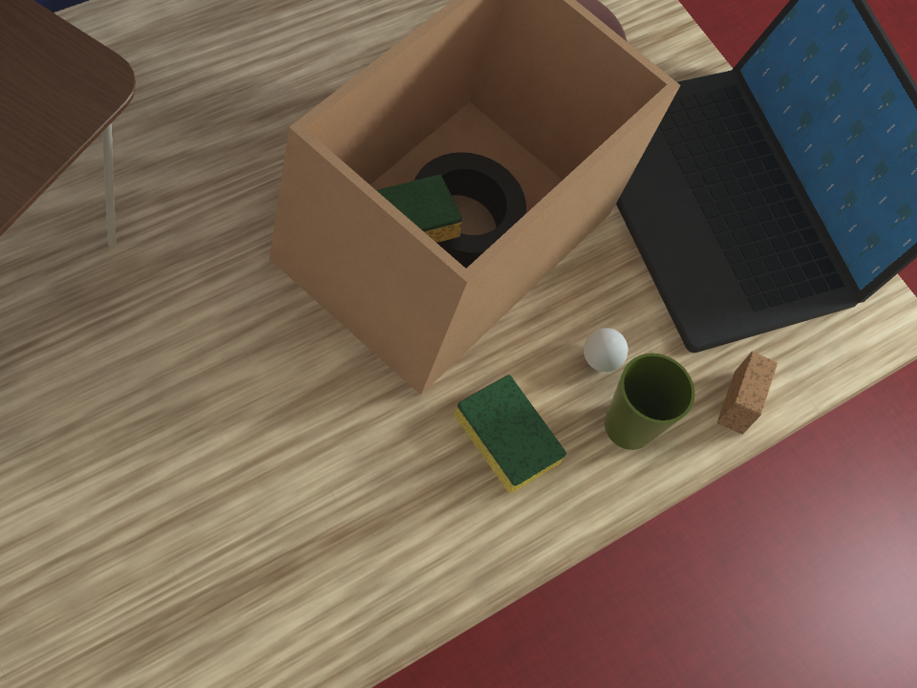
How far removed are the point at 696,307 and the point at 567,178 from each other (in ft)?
0.926

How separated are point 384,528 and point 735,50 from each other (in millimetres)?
1478

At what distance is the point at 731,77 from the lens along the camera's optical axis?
1.566 m

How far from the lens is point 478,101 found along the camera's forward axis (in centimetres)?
148.1

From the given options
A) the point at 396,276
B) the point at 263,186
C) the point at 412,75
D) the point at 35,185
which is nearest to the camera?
the point at 35,185

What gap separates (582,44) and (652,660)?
95.2 centimetres

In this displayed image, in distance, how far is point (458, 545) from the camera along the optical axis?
1270mm

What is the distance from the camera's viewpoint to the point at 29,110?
1.078 m

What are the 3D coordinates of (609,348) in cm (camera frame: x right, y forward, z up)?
(14.4, 134.5, -0.4)

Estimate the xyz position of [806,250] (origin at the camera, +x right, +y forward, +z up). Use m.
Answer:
(0.365, 1.477, 0.098)

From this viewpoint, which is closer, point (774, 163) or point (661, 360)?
point (661, 360)

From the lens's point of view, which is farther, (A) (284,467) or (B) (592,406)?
(B) (592,406)

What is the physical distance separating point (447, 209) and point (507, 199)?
88 millimetres

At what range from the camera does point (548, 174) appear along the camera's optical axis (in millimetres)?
1469

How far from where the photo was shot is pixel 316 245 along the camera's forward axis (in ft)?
4.186

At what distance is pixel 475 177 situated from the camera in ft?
4.609

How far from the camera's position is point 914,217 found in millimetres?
1384
